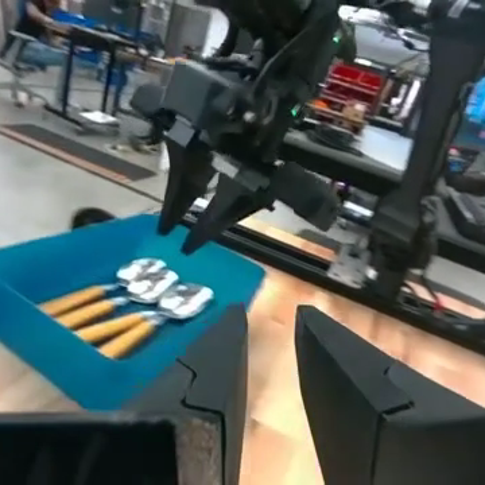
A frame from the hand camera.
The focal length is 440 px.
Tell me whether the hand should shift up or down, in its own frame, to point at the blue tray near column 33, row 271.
down
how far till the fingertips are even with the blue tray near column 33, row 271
30 centimeters
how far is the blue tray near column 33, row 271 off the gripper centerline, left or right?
21 centimeters to the left
